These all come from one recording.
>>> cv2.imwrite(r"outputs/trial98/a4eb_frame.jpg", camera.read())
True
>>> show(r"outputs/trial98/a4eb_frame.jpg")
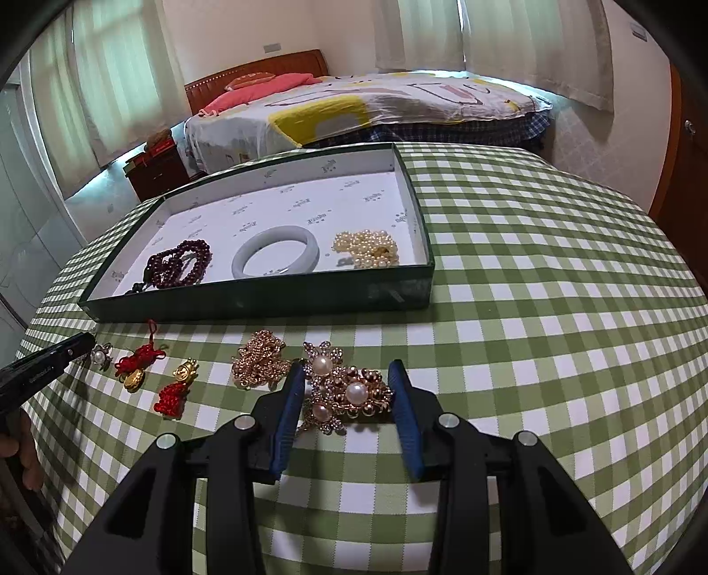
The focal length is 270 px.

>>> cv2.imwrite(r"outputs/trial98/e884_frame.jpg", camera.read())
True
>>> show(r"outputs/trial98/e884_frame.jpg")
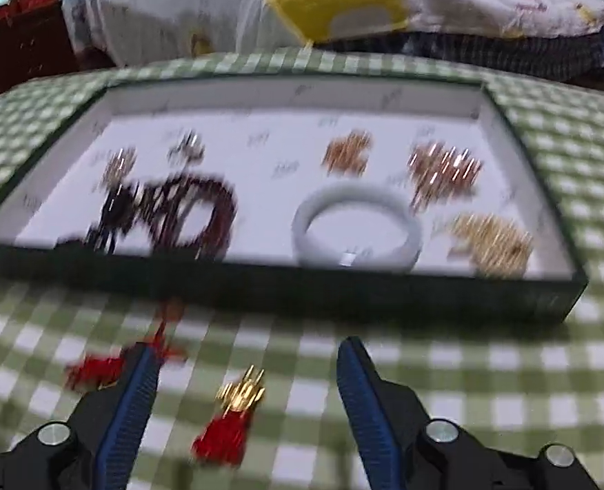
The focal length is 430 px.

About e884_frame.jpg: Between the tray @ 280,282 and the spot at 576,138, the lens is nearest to the tray @ 280,282.
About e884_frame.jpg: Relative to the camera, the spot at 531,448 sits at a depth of 13.9 centimeters.
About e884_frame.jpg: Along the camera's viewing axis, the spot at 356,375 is 10.3 centimeters out.
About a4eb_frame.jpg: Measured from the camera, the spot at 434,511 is 8.5 centimeters away.
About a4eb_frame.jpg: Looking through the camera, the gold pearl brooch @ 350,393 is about 10.6 centimeters away.
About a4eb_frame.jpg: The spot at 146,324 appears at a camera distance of 18.7 centimeters.
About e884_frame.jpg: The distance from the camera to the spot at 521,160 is 23.9 centimeters.
